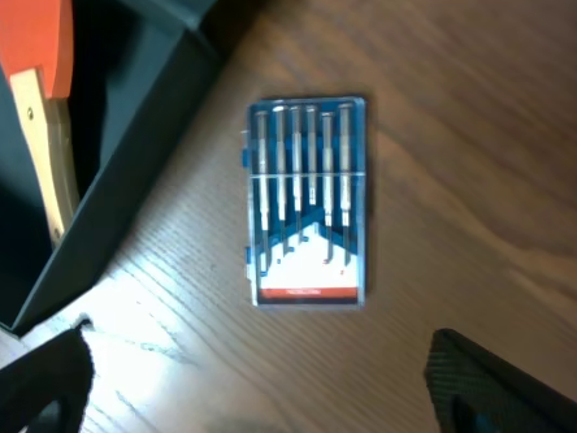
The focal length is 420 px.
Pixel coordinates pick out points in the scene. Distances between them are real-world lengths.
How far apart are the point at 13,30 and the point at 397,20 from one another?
230 mm

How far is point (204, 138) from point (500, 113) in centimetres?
18.3

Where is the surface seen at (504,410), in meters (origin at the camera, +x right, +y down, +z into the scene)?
(0.034, 0.031, 0.070)

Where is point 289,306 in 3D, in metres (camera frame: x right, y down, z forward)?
(0.000, 0.060, 0.285)

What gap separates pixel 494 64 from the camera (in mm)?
259

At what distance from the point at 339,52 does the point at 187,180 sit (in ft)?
0.409

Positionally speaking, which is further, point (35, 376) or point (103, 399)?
point (103, 399)

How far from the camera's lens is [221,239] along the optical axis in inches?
11.02

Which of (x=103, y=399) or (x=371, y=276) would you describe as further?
(x=103, y=399)

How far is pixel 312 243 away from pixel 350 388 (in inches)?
4.16

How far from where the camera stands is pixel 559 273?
27.9 centimetres

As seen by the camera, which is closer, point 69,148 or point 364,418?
point 69,148

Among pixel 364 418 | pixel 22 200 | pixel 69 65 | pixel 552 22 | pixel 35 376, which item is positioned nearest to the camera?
pixel 35 376

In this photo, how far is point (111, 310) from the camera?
0.290 meters

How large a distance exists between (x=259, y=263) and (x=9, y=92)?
0.202 meters

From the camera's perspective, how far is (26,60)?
0.771 feet

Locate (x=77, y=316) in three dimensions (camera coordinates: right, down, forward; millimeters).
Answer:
(-152, 72, 291)

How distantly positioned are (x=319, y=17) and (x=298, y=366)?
0.746ft

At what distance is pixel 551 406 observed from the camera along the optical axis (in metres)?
0.068

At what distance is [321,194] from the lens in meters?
0.270

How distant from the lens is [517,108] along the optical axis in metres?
0.263

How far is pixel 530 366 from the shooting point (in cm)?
29.0

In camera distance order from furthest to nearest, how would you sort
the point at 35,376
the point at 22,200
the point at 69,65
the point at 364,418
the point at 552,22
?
the point at 364,418, the point at 22,200, the point at 552,22, the point at 69,65, the point at 35,376
